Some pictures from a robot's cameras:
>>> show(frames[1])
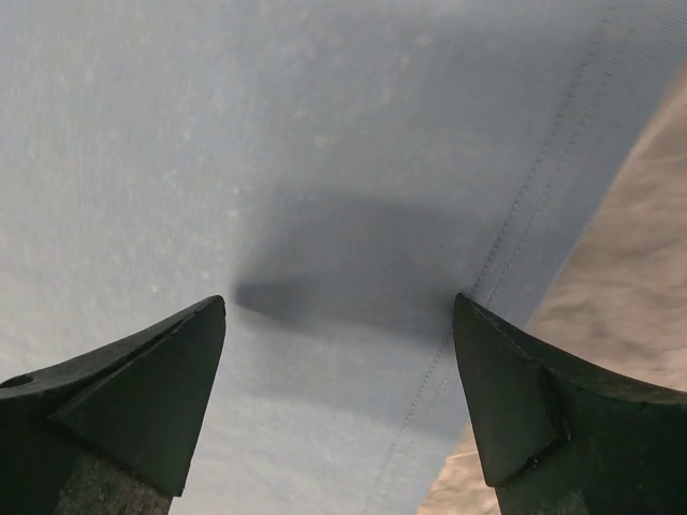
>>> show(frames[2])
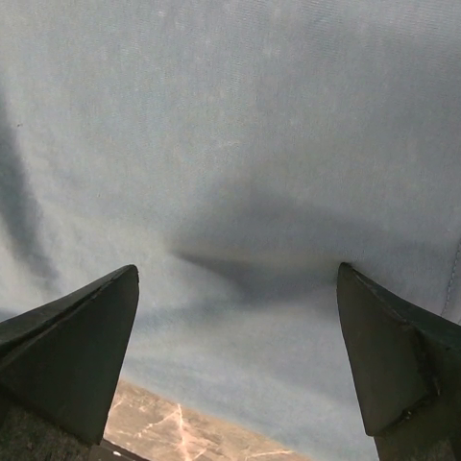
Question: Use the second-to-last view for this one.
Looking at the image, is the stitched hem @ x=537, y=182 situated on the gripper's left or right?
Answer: right

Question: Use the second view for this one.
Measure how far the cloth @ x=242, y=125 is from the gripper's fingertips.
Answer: 57 millimetres

